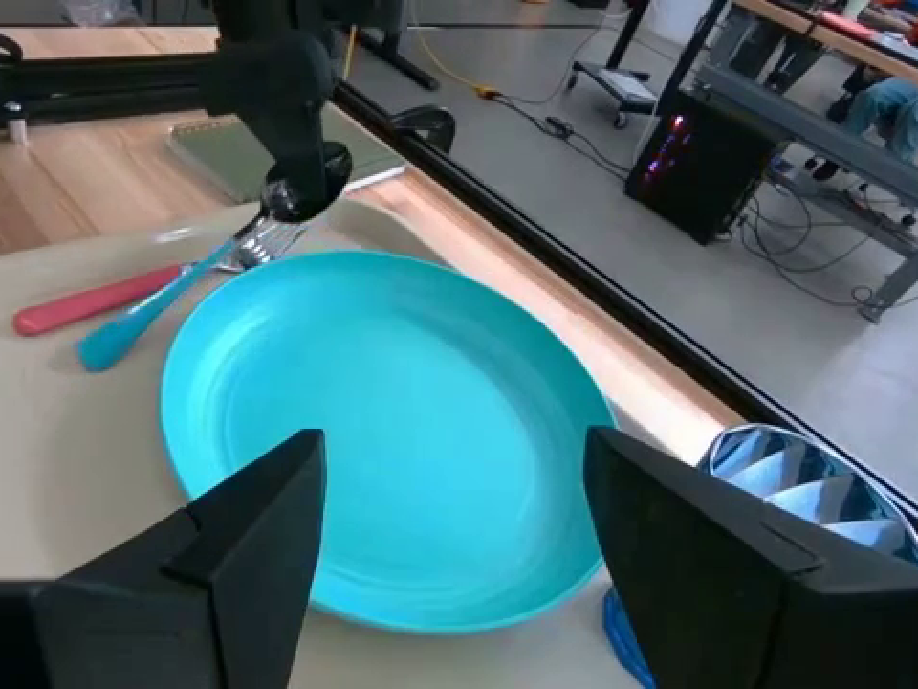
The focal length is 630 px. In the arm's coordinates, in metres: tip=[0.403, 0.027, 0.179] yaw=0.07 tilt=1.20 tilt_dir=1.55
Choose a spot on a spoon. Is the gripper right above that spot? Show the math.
Spoon: pixel (106, 345)
Going straight down, the gripper lands: below the picture
Offset right in the picture ≈ -0.139 m
Offset up in the picture ≈ 0.183 m
Picture right, in the arm's axes = (cos(yaw), sin(yaw)) = (cos(0.07), sin(0.07)) = (0.998, 0.070)
Picture up, in the arm's axes = (-sin(yaw), cos(yaw)) = (-0.070, 0.998)
Move = offset right · picture right + offset up · picture up = -0.139 · (0.998, 0.070) + 0.183 · (-0.070, 0.998) = (-0.152, 0.173) m
New position = tip + move = (0.403, 0.027) + (-0.152, 0.173) = (0.251, 0.200) m
Distance to move = √((-0.152)² + 0.173²) = 0.230 m
Lined up (within 0.02 m)? 0.230 ≥ 0.02, so no
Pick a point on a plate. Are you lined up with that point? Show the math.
Plate: pixel (350, 343)
Going straight down, the gripper lands: below the picture
Offset right in the picture ≈ -0.005 m
Offset up in the picture ≈ 0.222 m
Picture right, in the arm's axes = (cos(yaw), sin(yaw)) = (cos(0.07), sin(0.07)) = (0.998, 0.070)
Picture up, in the arm's axes = (-sin(yaw), cos(yaw)) = (-0.070, 0.998)
Move = offset right · picture right + offset up · picture up = -0.005 · (0.998, 0.070) + 0.222 · (-0.070, 0.998) = (-0.021, 0.221) m
New position = tip + move = (0.403, 0.027) + (-0.021, 0.221) = (0.382, 0.248) m
Distance to move = √((-0.021)² + 0.221²) = 0.222 m
Lined up (within 0.02 m)? 0.222 ≥ 0.02, so no
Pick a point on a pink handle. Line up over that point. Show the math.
Pink handle: pixel (44, 316)
Going straight down, the gripper lands: below the picture
Offset right in the picture ≈ -0.177 m
Offset up in the picture ≈ 0.198 m
Picture right, in the arm's axes = (cos(yaw), sin(yaw)) = (cos(0.07), sin(0.07)) = (0.998, 0.070)
Picture up, in the arm's axes = (-sin(yaw), cos(yaw)) = (-0.070, 0.998)
Move = offset right · picture right + offset up · picture up = -0.177 · (0.998, 0.070) + 0.198 · (-0.070, 0.998) = (-0.191, 0.185) m
New position = tip + move = (0.403, 0.027) + (-0.191, 0.185) = (0.212, 0.212) m
Distance to move = √((-0.191)² + 0.185²) = 0.266 m
Lined up already (within 0.02 m)? 0.266 ≥ 0.02, so no
